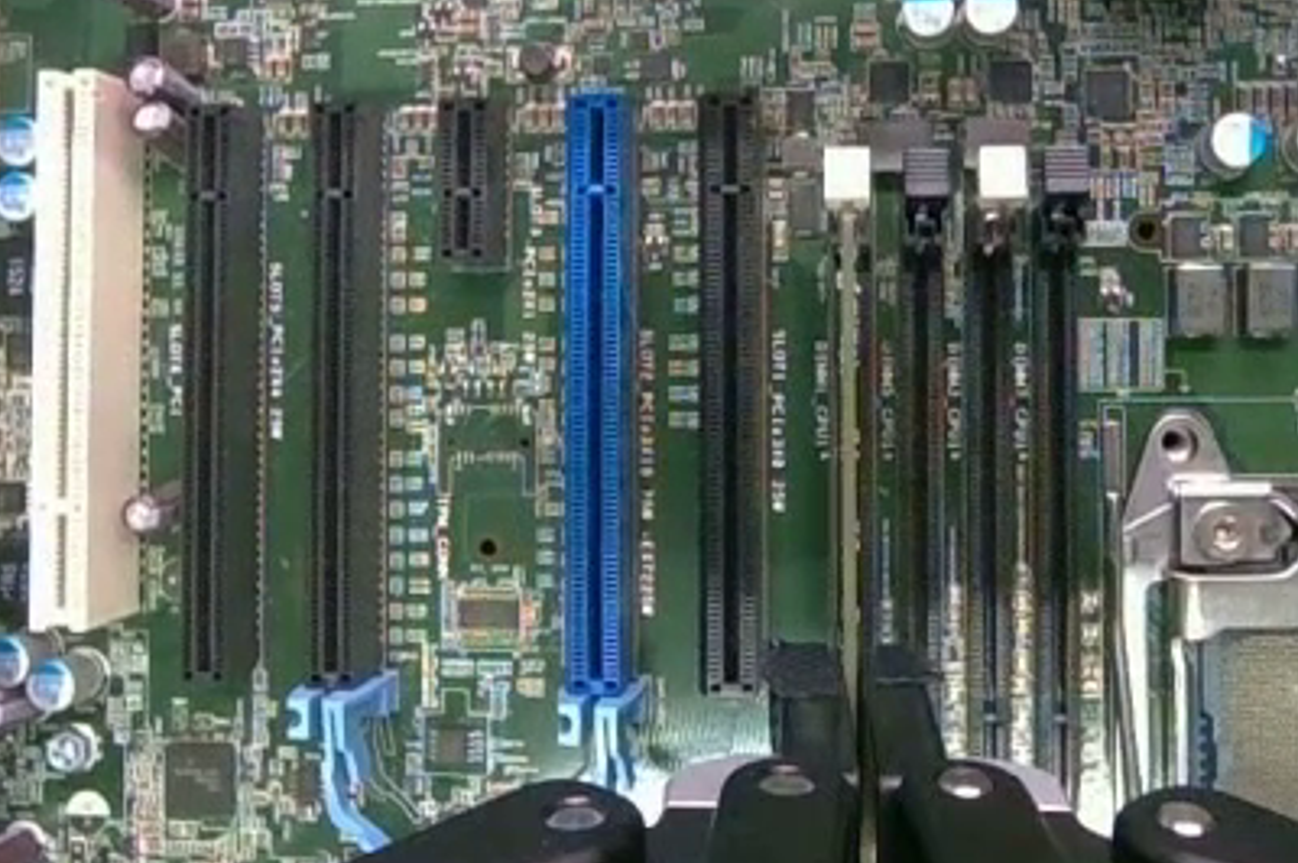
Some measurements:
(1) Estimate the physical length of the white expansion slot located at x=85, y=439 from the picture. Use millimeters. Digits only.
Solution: 85
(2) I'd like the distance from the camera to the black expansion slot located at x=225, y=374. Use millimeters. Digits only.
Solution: 204
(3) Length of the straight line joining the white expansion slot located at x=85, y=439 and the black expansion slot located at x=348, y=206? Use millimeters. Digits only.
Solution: 53
